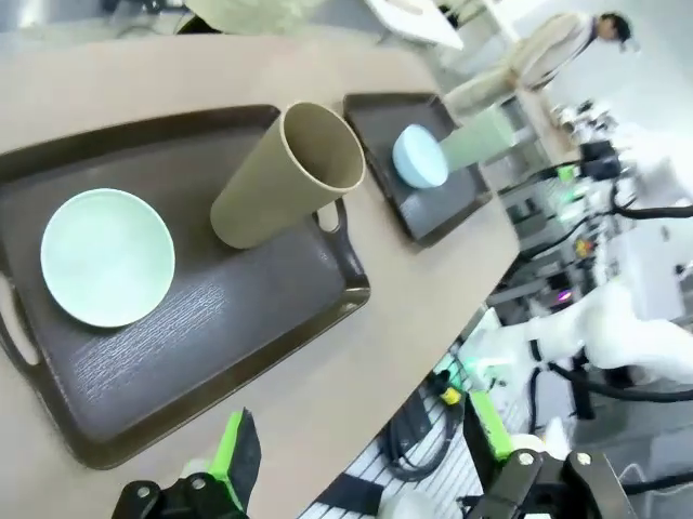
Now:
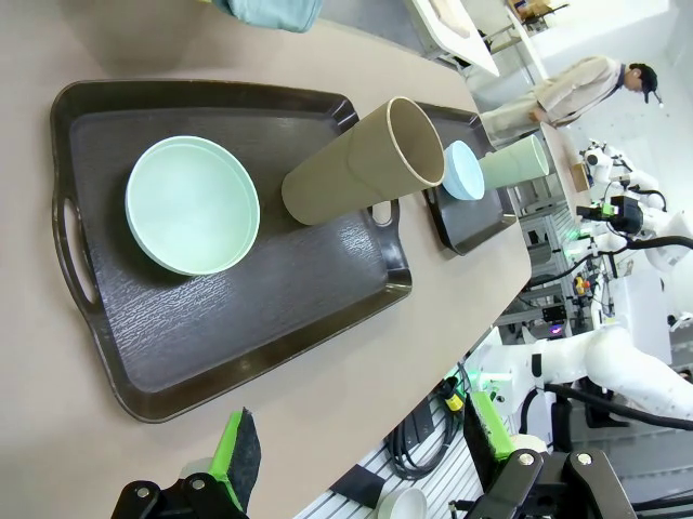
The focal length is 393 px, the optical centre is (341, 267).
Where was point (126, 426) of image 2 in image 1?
[82, 476]
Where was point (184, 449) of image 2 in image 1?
hidden
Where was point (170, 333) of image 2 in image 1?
[112, 382]
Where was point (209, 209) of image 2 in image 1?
[130, 255]
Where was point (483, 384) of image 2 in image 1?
[482, 371]
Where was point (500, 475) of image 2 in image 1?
on the gripper
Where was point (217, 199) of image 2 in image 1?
[137, 244]
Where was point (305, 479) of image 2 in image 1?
[278, 502]
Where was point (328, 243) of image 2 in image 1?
[273, 262]
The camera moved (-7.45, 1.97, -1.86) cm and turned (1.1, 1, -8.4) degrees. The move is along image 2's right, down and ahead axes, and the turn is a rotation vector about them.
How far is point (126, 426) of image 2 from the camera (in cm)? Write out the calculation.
In image 1: (82, 476)
Lens distortion: too large to triangulate
Depth ≈ 26.4 cm
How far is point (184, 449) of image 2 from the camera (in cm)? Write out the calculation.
In image 1: hidden, so can't triangulate
Depth ≈ 30.0 cm
